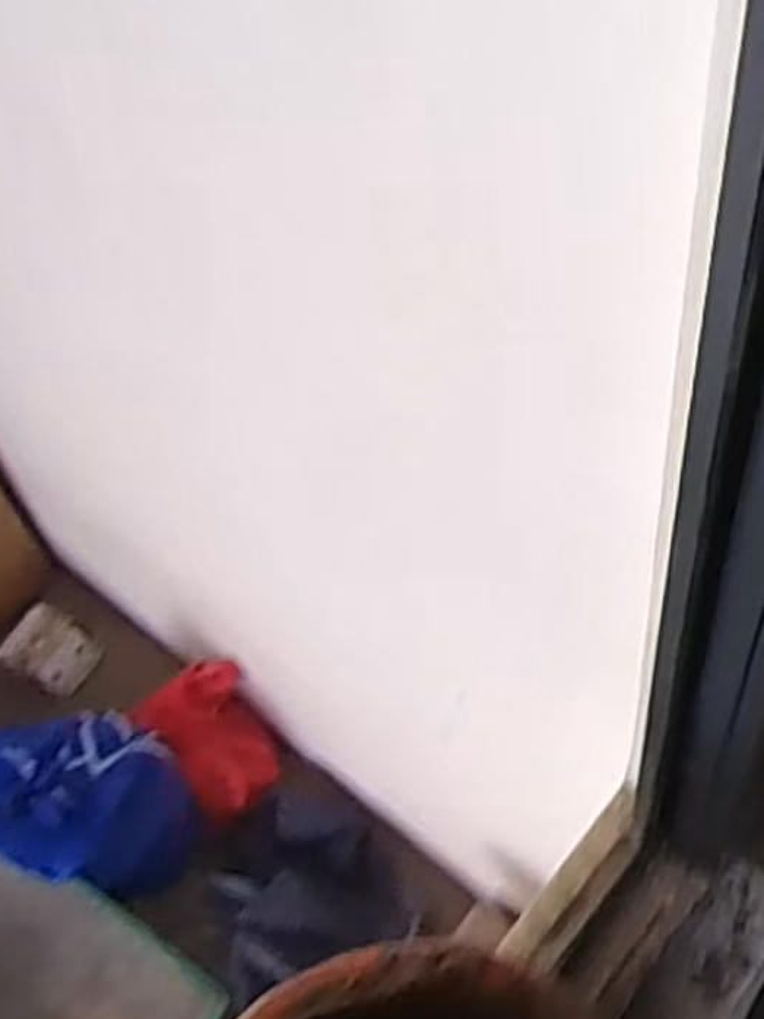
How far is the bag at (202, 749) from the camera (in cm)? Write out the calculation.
Opposite edges: (171, 677), (261, 796)
Real span ≈ 20.7 cm
Apparent span = √((261 - 171)² + (796 - 677)²) = 149 px
Focal length ≈ 1160 px
Depth = focal length × real span / apparent span = 1160 × 20.7 / 149 = 161.2 cm
